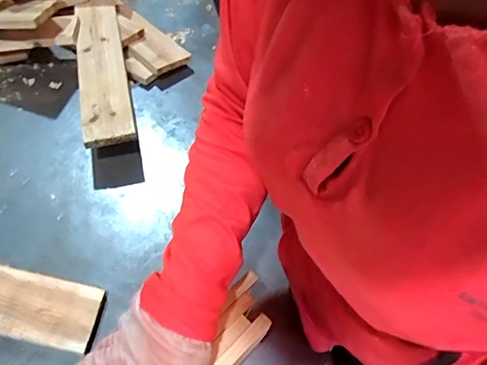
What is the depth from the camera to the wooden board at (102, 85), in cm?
70.7
